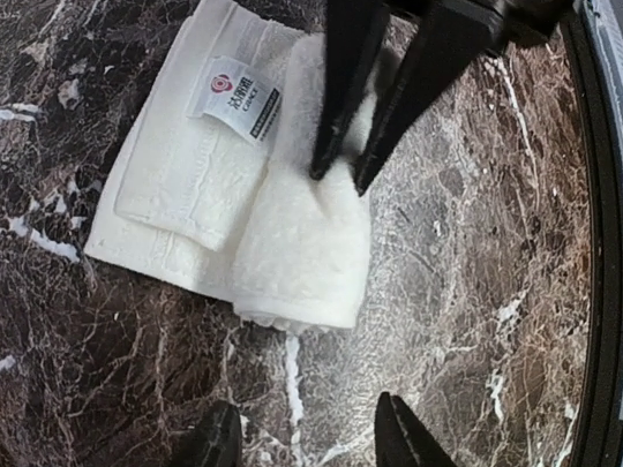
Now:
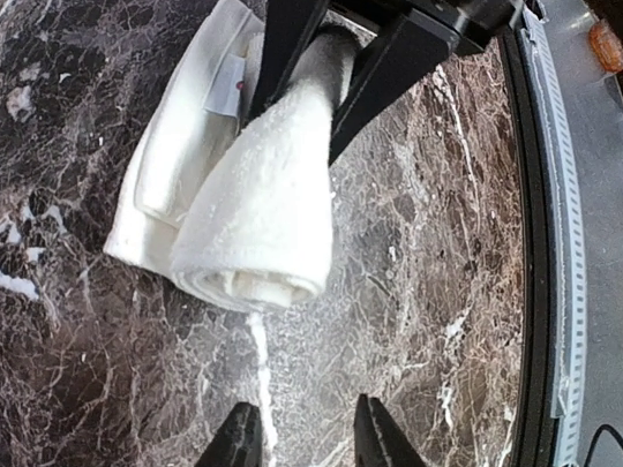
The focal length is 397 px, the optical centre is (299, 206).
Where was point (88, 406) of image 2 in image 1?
[117, 362]
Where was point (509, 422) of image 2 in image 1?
[570, 420]
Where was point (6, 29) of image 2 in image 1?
[57, 32]
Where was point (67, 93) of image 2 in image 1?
[111, 83]
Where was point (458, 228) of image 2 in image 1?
[514, 205]
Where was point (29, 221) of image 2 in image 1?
[74, 194]
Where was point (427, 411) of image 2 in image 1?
[473, 399]
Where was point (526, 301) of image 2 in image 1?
[594, 287]
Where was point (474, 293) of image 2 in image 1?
[532, 275]
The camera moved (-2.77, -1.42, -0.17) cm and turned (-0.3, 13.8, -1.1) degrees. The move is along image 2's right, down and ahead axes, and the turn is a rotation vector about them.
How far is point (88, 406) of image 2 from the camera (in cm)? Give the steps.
Same point in image 1: (117, 362)
Lens distortion: too large to triangulate
Depth ≈ 12.2 cm
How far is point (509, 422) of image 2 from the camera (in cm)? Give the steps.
Same point in image 1: (570, 420)
Lens distortion: too large to triangulate
Depth ≈ 22.7 cm
